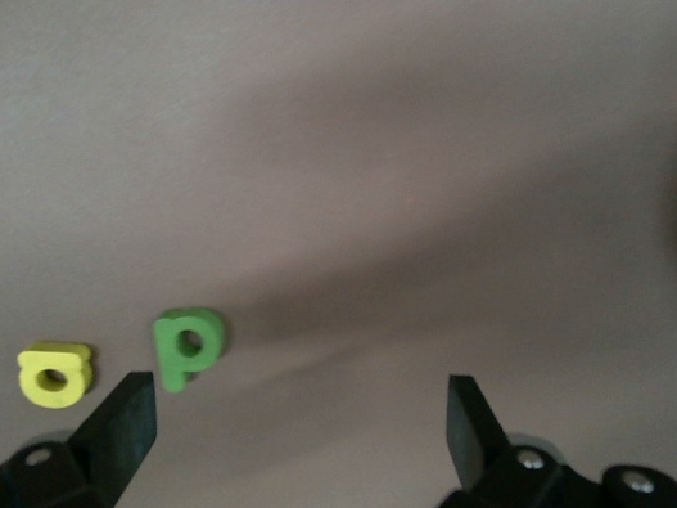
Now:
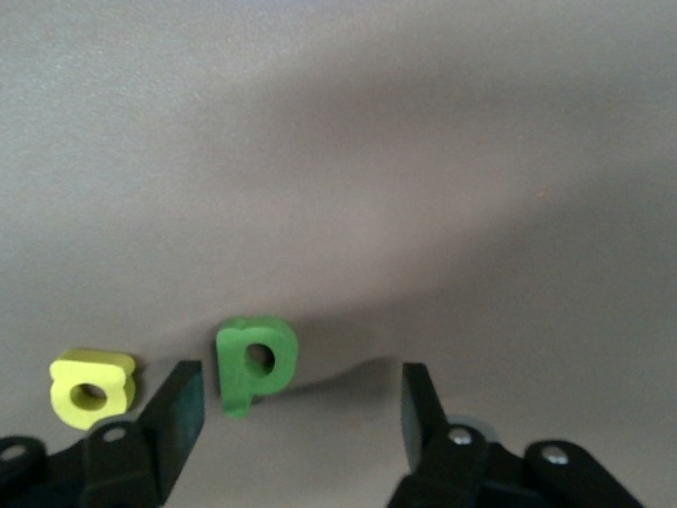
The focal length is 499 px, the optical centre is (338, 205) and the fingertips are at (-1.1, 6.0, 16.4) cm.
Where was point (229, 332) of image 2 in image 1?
[163, 321]
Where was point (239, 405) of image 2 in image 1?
[175, 381]
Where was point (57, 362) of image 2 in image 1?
[23, 352]
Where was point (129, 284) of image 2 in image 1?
[82, 286]
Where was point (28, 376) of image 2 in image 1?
[0, 365]
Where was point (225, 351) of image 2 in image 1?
[160, 337]
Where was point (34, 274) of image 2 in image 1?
[1, 281]
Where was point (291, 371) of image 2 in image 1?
[217, 351]
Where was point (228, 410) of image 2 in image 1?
[166, 385]
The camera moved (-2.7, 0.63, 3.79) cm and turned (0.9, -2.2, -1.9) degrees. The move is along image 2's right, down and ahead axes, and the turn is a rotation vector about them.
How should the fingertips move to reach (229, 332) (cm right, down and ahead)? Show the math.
Same point in image 1: (163, 321)
Lens distortion: small
With the camera's turn undone = (163, 321) rotated by (-0.9, 2.2, 1.9) degrees = (180, 322)
Shift in x = 180 − 229 = -49 px
Pixels from centre = 180 − 338 = -158 px
Depth = (focal length × move right − pixels from centre × move ahead) ÷ shift = (499 × (-2.7) − (-158) × 3.79) ÷ (-49) = (-1347.3 − (-598.82)) ÷ (-49) = -748.48 ÷ (-49) = 15.3 cm
Right of the camera = (x − centre x) × depth ÷ focal length = (229 − 338) × 15.3 ÷ 499 = -3.3 cm
Down from the camera = (y − centre y) × depth ÷ focal length = (332 − 205) × 15.3 ÷ 499 = 3.9 cm
Offset = (right, down, depth) − fingertips = (-3.3, 3.9, 15.3) − (-1.1, 6.0, 16.4) = (-2.2, -2.1, -1.1) cm
Between the fingers? no
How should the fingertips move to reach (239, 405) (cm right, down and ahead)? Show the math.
Same point in image 1: (175, 381)
Lens distortion: small
With the camera's turn undone = (175, 381) rotated by (-0.9, 2.2, 1.9) degrees = (189, 383)
Shift in x = 189 − 239 = -50 px
Pixels from centre = 189 − 338 = -149 px
Depth = (focal length × move right − pixels from centre × move ahead) ÷ shift = (499 × (-2.7) − (-149) × 3.79) ÷ (-50) = (-1347.3 − (-564.71)) ÷ (-50) = -782.59 ÷ (-50) = 15.7 cm
Right of the camera = (x − centre x) × depth ÷ focal length = (239 − 338) × 15.7 ÷ 499 = -3.1 cm
Down from the camera = (y − centre y) × depth ÷ focal length = (405 − 205) × 15.7 ÷ 499 = 6.3 cm
Offset = (right, down, depth) − fingertips = (-3.1, 6.3, 15.7) − (-1.1, 6.0, 16.4) = (-2.0, 0.3, -0.7) cm
Between the fingers? maybe
